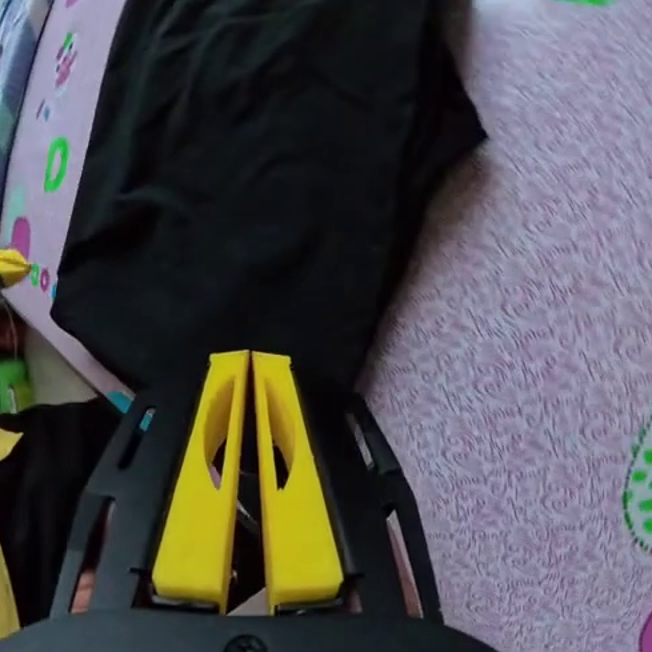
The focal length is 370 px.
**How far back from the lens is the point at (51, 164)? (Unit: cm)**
The camera is 39.6cm from the point at (51, 164).

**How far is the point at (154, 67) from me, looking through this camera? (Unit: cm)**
Depth: 22.8cm.

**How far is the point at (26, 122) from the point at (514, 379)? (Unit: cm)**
My estimate is 80.5cm.

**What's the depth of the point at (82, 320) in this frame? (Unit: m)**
Looks like 0.269m.

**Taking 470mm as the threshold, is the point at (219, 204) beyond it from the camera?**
no

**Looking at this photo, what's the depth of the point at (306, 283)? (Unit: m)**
About 0.190m from the camera.

